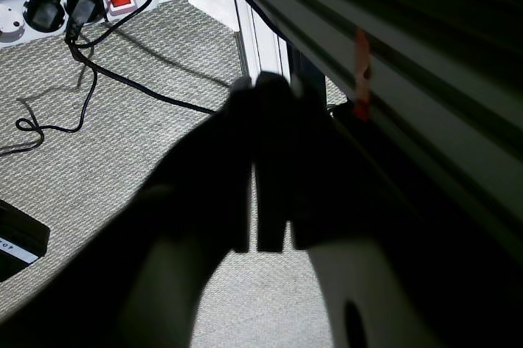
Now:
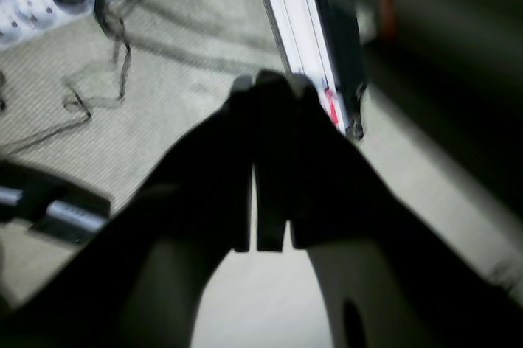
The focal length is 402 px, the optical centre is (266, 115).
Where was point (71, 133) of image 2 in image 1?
[16, 157]
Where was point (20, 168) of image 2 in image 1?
out of view
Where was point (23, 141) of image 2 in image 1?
out of view
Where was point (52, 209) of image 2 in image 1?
out of view
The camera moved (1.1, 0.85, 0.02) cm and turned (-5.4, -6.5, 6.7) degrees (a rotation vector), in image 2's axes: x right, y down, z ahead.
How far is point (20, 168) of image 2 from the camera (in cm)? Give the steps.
In image 1: out of view, so can't triangulate
Depth by eye ≈ 47.9 cm
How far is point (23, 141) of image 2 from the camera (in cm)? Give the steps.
In image 1: out of view, so can't triangulate
Depth by eye ≈ 47.8 cm
